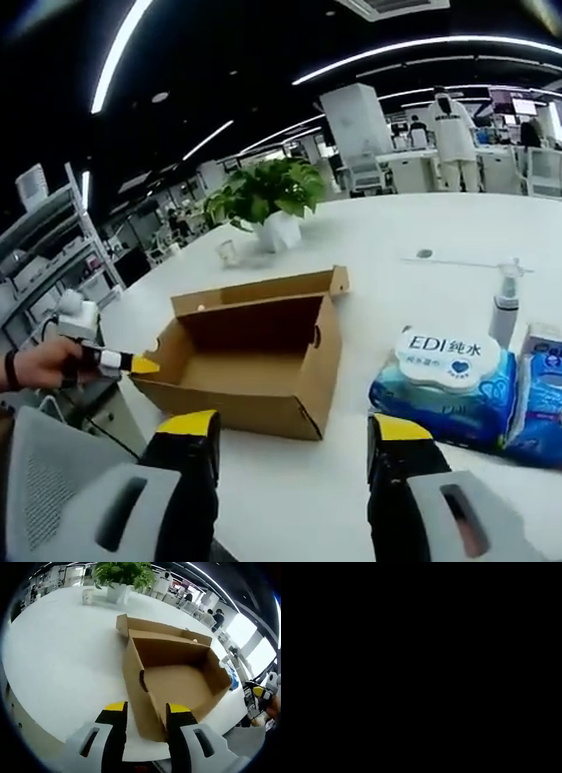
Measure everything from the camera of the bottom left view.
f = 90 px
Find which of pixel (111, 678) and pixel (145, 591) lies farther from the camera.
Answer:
Pixel (145, 591) is the farther one.
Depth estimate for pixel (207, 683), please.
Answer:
Depth: 27.9 cm.
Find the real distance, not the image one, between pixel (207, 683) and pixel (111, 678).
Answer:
Just about 31.9 cm.
